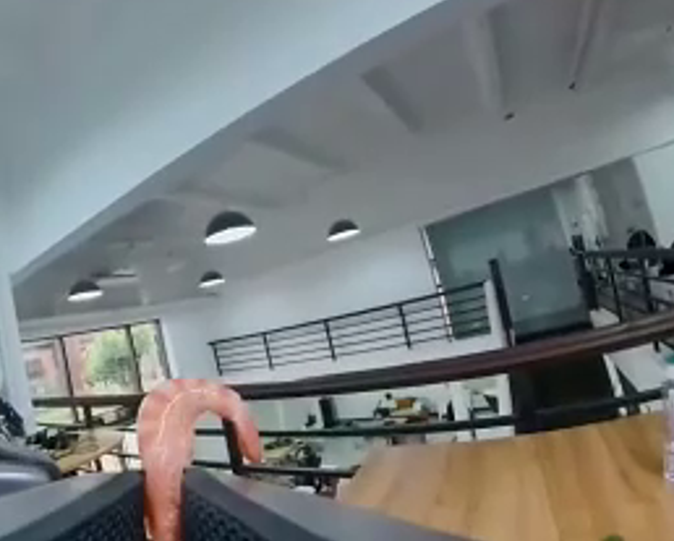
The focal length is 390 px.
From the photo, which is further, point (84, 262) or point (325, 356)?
point (325, 356)

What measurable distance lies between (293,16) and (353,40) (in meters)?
0.265

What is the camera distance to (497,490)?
834mm

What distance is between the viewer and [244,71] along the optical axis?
52.60 inches

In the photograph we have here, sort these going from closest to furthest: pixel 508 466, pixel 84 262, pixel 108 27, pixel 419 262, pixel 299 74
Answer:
pixel 508 466
pixel 299 74
pixel 108 27
pixel 84 262
pixel 419 262

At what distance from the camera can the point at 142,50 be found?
1566 mm

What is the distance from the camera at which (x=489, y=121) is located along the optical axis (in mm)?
5222

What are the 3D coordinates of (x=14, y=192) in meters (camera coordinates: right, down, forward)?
(-2.183, -0.608, 2.107)

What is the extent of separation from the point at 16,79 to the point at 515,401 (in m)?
4.849

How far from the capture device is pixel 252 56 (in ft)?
4.335

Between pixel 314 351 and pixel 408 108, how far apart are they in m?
3.717

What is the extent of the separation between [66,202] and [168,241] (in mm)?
3888

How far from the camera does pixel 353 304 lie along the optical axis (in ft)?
20.054

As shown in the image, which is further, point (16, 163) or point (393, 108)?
point (393, 108)

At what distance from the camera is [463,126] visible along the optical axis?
533.3 cm

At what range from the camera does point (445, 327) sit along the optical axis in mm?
5757

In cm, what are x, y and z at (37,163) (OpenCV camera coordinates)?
(-182.2, -73.8, 197.0)
